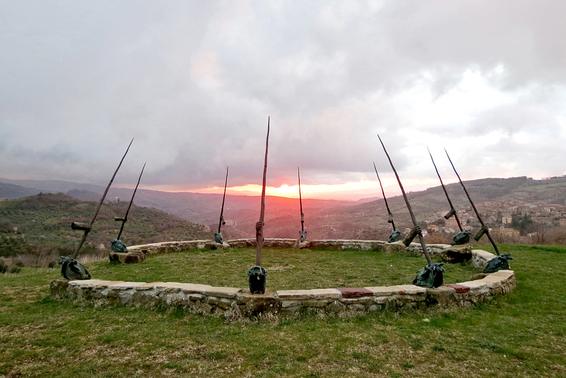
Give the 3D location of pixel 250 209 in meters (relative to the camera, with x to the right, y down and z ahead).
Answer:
(-7.04, 4.73, 60.86)

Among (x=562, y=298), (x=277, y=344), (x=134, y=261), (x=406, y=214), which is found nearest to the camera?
(x=277, y=344)

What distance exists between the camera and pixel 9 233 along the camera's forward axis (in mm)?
26444

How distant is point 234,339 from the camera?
14.7 ft

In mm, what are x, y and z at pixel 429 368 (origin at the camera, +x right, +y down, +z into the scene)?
(1898, 2331, 3650)

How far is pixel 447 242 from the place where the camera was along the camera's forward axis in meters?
17.2

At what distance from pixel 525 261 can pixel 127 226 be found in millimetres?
36593

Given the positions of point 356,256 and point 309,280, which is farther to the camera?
point 356,256

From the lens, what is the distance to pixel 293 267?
1064 cm

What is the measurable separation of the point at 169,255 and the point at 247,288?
27.7ft

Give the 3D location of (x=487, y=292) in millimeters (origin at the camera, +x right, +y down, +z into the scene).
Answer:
(4601, 2350, 6418)

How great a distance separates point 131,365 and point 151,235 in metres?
28.4

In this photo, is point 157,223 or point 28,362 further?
point 157,223

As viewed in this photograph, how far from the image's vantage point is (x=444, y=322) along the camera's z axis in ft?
16.8

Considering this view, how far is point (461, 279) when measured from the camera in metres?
8.39

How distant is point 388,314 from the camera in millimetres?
5547

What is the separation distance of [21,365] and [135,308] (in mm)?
2340

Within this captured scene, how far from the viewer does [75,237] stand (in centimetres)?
2764

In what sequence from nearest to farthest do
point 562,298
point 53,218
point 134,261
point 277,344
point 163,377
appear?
point 163,377, point 277,344, point 562,298, point 134,261, point 53,218

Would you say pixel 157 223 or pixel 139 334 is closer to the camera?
pixel 139 334

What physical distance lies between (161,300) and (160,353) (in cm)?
216

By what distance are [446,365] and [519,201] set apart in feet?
161

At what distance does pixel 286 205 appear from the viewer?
2341 inches
